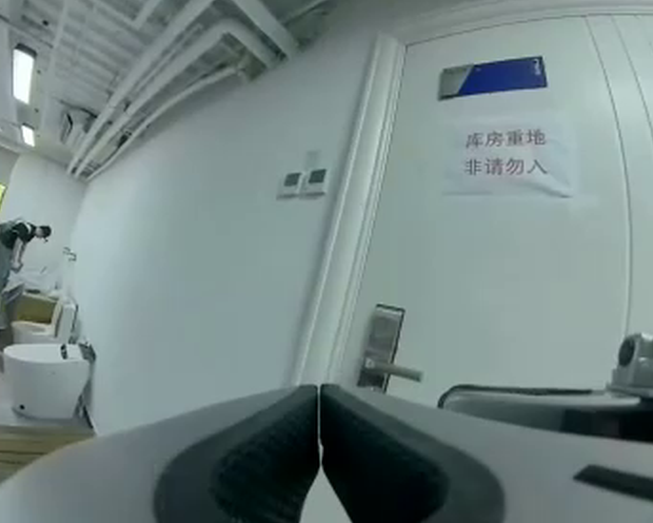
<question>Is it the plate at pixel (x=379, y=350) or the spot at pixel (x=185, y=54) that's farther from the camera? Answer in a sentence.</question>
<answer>It would be the spot at pixel (x=185, y=54).</answer>
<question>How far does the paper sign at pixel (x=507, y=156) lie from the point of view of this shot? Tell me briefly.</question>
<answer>Somewhere near 56.5 centimetres.</answer>
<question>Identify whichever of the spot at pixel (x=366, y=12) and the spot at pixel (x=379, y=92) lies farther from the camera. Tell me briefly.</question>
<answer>Farther: the spot at pixel (x=366, y=12)</answer>
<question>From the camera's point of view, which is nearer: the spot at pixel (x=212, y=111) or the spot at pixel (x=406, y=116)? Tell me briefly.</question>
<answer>The spot at pixel (x=406, y=116), by the look of it.</answer>
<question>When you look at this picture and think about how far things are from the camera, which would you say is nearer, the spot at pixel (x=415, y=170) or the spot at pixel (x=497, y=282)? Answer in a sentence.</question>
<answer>The spot at pixel (x=497, y=282) is nearer.</answer>
